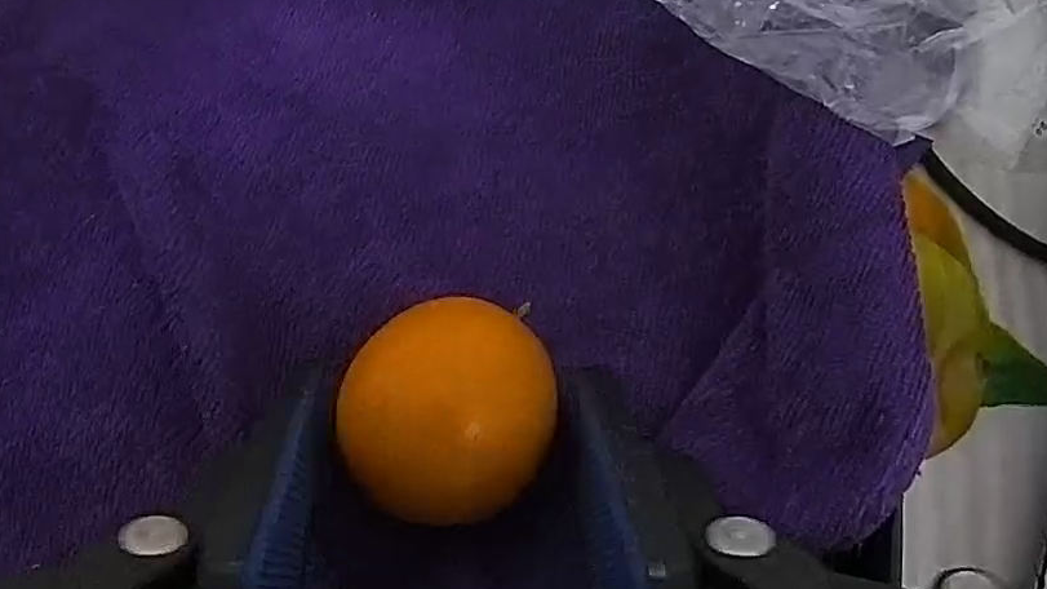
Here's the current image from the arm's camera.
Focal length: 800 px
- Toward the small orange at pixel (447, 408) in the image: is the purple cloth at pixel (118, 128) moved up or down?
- Down.
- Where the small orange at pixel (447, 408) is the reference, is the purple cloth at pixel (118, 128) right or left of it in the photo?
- Left.
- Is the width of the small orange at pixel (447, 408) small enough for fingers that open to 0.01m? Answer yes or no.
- No.
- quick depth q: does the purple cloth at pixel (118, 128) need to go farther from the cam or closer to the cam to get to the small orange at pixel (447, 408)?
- Closer.
